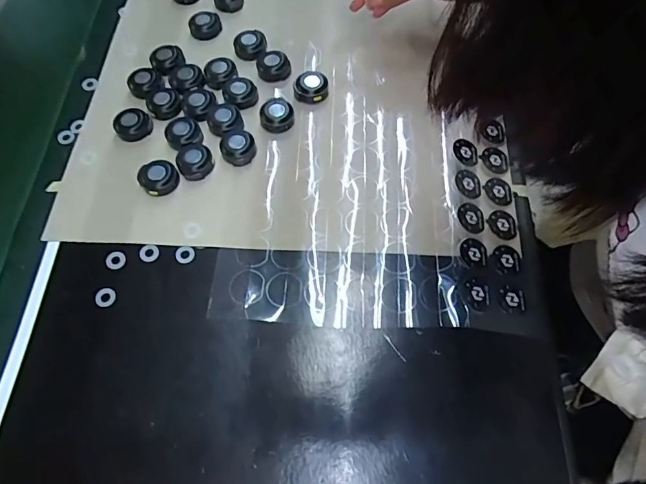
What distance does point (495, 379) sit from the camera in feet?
0.947

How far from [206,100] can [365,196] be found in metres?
0.165

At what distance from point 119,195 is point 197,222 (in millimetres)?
70

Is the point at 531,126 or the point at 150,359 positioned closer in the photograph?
the point at 150,359

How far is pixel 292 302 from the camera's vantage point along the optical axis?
32.1cm

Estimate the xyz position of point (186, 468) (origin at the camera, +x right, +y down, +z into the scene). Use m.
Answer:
(-0.084, 0.140, 0.275)

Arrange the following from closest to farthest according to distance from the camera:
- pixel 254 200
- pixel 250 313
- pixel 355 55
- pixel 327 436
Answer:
pixel 327 436
pixel 250 313
pixel 254 200
pixel 355 55

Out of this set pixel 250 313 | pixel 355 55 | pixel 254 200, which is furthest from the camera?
pixel 355 55

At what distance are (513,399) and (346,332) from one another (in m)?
0.115

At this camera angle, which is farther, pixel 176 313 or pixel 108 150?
pixel 108 150

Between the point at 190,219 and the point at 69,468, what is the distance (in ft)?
0.601

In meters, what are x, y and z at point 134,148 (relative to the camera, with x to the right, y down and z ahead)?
(-0.160, -0.079, 0.377)

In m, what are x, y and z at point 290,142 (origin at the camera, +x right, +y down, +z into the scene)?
(-0.028, -0.086, 0.386)

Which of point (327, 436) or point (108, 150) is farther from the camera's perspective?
point (108, 150)

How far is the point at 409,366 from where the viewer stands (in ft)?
0.977

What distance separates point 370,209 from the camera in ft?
1.149

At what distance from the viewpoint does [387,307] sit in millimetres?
312

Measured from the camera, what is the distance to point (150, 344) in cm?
31.2

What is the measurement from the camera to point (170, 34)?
43.2 cm

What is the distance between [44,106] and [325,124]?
1.013 meters

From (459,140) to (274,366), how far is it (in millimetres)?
223

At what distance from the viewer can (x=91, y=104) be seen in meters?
0.407

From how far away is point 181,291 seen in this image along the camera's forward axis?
0.329 m
